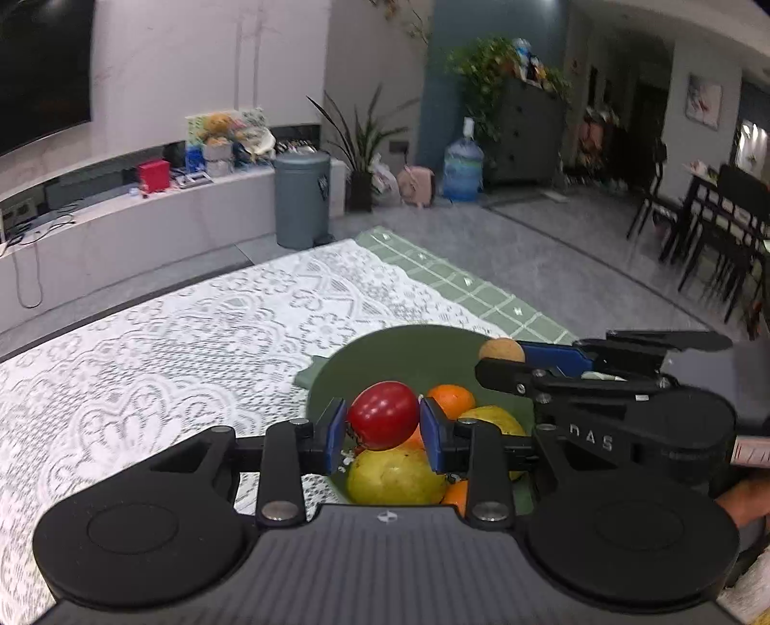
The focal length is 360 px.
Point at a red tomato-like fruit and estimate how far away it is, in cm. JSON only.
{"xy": [383, 415], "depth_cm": 14.4}
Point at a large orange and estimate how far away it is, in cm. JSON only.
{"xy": [455, 400], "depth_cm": 30.0}
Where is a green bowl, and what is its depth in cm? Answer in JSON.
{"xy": [423, 356], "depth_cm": 32.9}
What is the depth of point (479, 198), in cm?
247.0
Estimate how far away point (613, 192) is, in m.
4.012
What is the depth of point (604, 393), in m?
0.129
